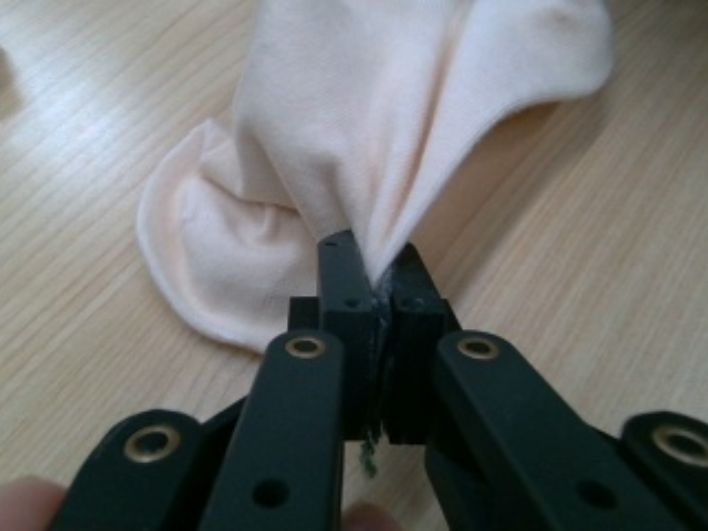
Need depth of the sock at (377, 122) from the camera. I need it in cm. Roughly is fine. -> 10 cm
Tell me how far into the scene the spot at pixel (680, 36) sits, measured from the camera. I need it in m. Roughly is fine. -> 0.16 m
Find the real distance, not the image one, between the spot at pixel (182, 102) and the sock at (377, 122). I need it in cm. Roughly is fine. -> 9 cm
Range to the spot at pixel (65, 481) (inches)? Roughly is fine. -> 4 in
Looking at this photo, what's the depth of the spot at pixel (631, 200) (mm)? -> 129 mm
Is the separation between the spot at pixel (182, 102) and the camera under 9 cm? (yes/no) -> no
